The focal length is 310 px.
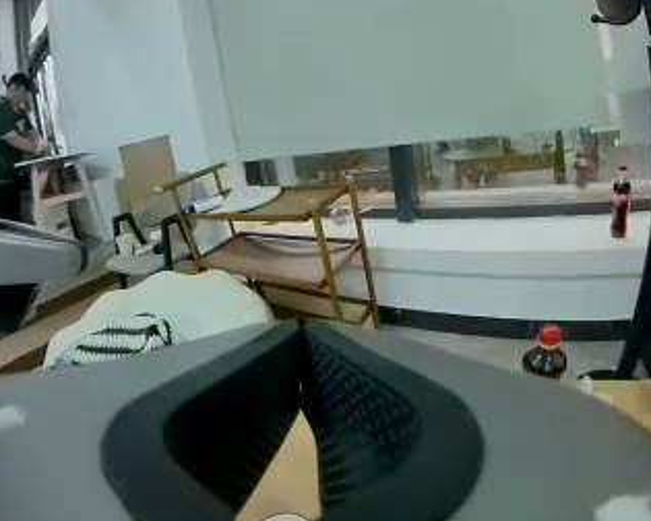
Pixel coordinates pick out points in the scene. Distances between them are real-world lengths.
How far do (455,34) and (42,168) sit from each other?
2733 mm

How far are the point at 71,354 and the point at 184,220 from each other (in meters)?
0.640

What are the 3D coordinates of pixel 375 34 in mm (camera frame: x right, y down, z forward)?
(208, -852, 982)

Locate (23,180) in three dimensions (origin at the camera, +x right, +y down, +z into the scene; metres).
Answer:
(-2.833, -0.535, 2.152)

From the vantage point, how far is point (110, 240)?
86.53 inches

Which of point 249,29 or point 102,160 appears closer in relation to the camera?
point 249,29

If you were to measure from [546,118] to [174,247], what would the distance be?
1604 millimetres

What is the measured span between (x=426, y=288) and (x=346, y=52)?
3.272 ft

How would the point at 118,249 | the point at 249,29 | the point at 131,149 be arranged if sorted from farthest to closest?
the point at 131,149 > the point at 118,249 > the point at 249,29

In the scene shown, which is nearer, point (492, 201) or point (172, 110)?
point (492, 201)

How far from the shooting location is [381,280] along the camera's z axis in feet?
4.215

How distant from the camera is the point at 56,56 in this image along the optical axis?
6.580 feet

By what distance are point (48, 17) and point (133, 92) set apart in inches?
84.60

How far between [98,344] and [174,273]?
0.381 m

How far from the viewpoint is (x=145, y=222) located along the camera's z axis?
1531mm

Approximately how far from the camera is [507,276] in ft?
3.365

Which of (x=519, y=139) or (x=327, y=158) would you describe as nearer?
(x=519, y=139)

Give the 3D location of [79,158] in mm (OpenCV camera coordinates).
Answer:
(-1827, -644, 1840)

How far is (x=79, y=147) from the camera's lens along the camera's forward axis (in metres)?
2.317

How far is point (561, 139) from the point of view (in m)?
0.958

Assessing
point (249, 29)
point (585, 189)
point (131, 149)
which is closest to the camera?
point (585, 189)

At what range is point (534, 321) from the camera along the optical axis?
1.066 m

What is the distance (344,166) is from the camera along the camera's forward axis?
1.532 metres
